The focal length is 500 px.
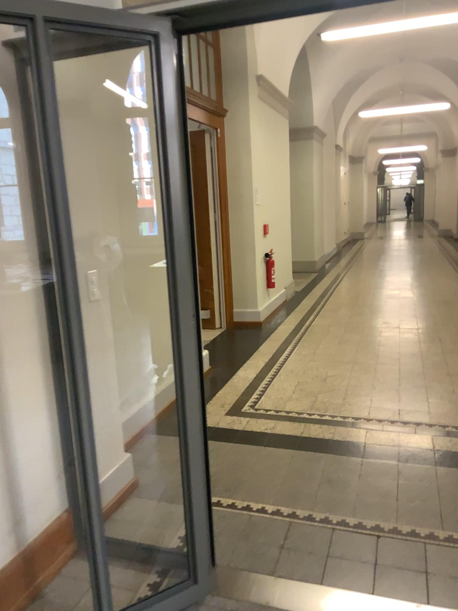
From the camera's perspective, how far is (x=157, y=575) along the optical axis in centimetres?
207

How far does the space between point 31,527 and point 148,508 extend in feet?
1.40

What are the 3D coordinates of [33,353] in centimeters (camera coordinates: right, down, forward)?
(-69, 19, 179)

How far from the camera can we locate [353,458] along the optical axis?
9.74ft

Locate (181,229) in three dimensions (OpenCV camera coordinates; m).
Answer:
(-0.16, -0.24, 1.71)

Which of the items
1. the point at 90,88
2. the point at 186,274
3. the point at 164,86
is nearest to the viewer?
the point at 164,86

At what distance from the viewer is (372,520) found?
7.83ft

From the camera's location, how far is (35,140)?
4.83 feet

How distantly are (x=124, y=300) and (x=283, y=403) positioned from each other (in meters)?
2.43

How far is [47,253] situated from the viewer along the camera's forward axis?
152cm

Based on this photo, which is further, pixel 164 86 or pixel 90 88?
pixel 90 88

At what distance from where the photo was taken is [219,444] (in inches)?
128

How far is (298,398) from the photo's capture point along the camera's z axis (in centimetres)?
393

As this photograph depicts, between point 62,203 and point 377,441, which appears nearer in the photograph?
point 62,203

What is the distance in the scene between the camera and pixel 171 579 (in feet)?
6.71

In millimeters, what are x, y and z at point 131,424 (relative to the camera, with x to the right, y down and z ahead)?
(-344, 448, 1790)

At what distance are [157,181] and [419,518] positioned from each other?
6.42 feet

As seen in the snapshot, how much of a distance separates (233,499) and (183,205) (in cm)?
164

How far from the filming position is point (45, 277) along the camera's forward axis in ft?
5.11

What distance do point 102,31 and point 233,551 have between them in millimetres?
2072

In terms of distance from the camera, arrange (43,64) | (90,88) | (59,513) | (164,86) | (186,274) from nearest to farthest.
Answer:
(43,64) < (164,86) < (186,274) < (59,513) < (90,88)

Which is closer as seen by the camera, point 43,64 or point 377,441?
point 43,64

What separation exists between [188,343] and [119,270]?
374 mm
